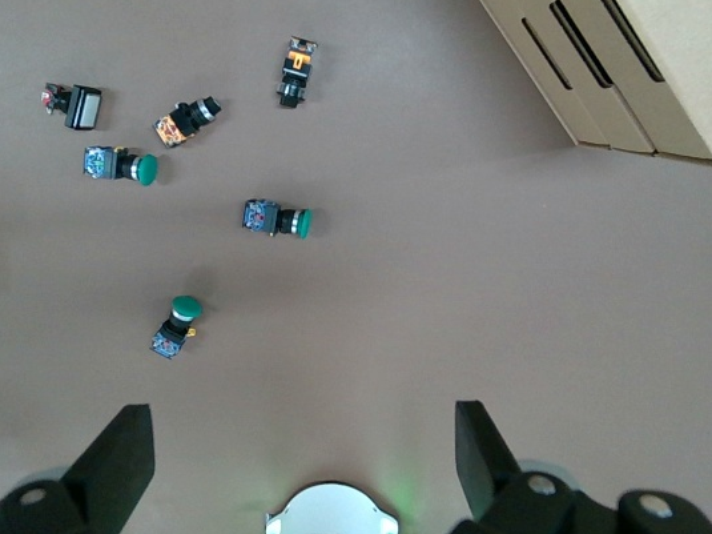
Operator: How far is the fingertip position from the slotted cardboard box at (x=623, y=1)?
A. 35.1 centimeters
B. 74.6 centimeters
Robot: A. 35.1 centimeters
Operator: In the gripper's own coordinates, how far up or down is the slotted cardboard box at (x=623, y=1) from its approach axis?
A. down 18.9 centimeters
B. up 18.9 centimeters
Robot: B. up 18.9 centimeters
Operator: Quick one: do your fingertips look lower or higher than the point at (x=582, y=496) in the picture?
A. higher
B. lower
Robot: A. higher
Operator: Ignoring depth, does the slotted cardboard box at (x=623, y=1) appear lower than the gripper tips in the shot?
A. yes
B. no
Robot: B. no
